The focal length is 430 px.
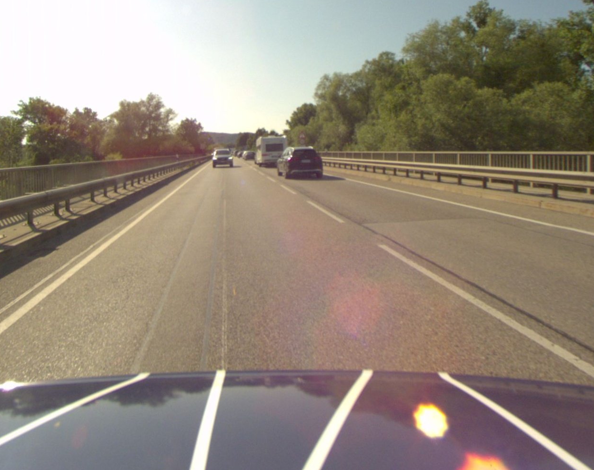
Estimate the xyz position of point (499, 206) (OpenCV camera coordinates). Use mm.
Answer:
(4918, -804, 11876)

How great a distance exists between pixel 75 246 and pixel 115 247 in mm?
788

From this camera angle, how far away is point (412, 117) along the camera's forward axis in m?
30.4

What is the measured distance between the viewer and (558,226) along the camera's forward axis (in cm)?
959

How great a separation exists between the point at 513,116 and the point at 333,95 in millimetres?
40250

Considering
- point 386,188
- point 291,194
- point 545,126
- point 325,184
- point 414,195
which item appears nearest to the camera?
point 414,195

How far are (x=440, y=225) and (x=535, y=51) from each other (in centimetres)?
3933

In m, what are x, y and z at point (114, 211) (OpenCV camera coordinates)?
(-5.13, -0.59, 11.60)

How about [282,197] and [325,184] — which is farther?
[325,184]

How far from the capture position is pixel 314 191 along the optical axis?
17.3 metres

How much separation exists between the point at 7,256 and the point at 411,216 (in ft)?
28.1

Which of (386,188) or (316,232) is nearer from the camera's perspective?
(316,232)

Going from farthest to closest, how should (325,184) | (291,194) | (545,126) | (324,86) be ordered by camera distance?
(324,86)
(545,126)
(325,184)
(291,194)

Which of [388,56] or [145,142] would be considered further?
[145,142]

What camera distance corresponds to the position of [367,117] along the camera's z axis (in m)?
65.7

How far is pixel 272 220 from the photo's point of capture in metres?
10.5

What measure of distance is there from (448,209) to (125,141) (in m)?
72.1

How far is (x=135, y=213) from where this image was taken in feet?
37.8

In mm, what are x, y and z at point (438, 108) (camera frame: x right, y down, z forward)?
(7705, -7091, 24873)

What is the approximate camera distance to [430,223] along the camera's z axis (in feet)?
32.9

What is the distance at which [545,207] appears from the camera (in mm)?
11117

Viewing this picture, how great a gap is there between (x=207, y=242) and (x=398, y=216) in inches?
206

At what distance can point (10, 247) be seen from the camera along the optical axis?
6.55 meters
